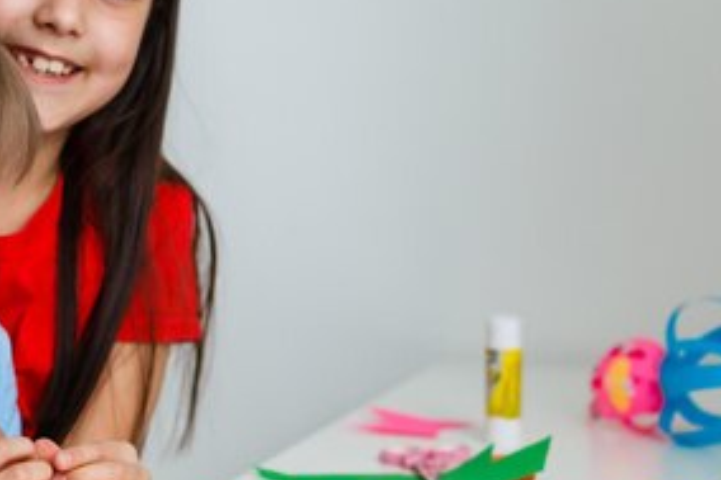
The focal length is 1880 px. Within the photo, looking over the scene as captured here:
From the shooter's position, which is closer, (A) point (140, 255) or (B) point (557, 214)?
(A) point (140, 255)

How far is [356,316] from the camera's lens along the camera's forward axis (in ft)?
7.54

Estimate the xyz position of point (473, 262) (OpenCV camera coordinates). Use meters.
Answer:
(0.13, 0.03, 2.25)

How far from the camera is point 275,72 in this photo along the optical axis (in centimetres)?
230

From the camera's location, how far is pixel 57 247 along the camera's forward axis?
1726 millimetres

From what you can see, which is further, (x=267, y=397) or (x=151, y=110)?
(x=267, y=397)

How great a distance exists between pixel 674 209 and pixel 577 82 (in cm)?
19

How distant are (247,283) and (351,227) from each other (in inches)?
6.0

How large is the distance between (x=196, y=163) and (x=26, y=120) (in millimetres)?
1066

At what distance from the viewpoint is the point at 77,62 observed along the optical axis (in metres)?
1.68

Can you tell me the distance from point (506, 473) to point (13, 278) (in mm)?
571

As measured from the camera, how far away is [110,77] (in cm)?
170

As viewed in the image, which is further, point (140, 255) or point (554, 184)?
point (554, 184)

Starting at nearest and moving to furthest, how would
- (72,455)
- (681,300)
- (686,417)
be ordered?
1. (72,455)
2. (686,417)
3. (681,300)

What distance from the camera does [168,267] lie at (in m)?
1.80

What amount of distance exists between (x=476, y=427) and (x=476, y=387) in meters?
0.26

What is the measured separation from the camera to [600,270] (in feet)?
7.21

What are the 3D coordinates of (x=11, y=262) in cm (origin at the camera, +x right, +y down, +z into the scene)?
(-32, 2, 172)

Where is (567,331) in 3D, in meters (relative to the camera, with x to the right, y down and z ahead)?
(0.24, 0.11, 2.21)

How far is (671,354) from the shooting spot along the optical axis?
1696 mm

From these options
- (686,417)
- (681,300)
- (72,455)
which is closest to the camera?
(72,455)

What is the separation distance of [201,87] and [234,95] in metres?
0.04

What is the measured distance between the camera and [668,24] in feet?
7.06
